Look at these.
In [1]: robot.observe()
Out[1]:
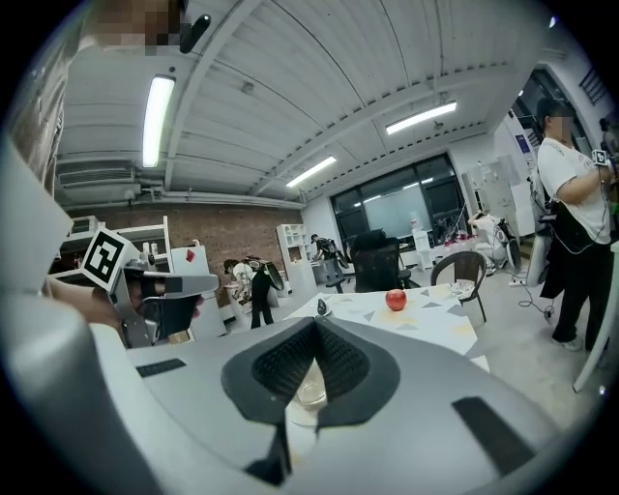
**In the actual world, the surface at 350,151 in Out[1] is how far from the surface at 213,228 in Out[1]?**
341 cm

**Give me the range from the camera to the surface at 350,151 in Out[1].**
285 cm

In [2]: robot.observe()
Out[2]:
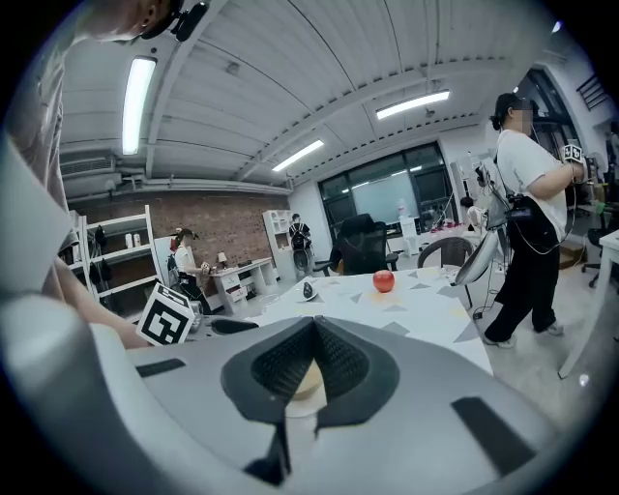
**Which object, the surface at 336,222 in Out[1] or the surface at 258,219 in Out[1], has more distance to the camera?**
the surface at 336,222 in Out[1]

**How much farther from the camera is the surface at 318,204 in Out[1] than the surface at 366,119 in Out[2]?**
240 cm

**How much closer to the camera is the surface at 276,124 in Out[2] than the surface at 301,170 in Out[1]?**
125 cm

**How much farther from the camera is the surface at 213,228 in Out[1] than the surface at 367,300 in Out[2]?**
228 cm

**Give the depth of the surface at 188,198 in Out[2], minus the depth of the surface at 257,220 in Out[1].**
-128 cm

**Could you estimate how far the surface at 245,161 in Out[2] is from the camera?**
277 cm

